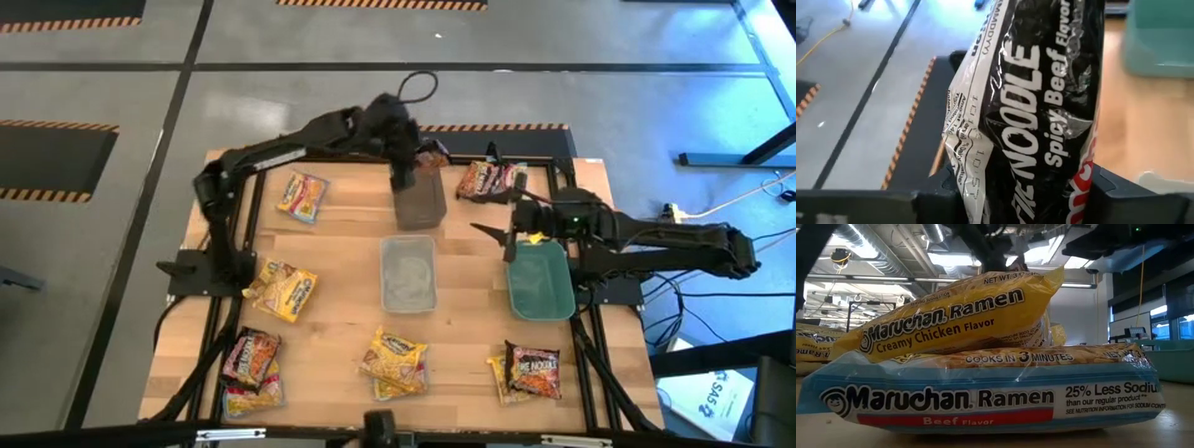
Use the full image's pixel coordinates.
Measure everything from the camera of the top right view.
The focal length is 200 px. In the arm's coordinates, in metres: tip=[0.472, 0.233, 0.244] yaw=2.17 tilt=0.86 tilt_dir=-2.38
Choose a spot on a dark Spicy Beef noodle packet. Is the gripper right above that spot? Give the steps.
Dark Spicy Beef noodle packet: pixel (1045, 112)
Spot straight below the gripper: (1015, 149)
Offset right in the picture ≈ 0.013 m
Offset up in the picture ≈ -0.009 m (measured in the arm's xy plane; from this camera angle, the point appears above the landing spot)
Picture right, in the arm's axes = (cos(yaw), sin(yaw)) = (cos(2.17), sin(2.17)) = (-0.564, 0.826)
Picture up, in the arm's axes = (-sin(yaw), cos(yaw)) = (-0.826, -0.564)
Move = offset right × picture right + offset up × picture up = 0.013 × (-0.564, 0.826) + (-0.009) × (-0.826, -0.564) = (0.000, 0.016) m
Target = tip + move = (0.472, 0.233) + (0.000, 0.016) = (0.472, 0.249) m
Length of the move = √(0.000² + 0.016²) = 0.016 m
Lined up (within 0.02 m)? 0.016 < 0.02, so yes
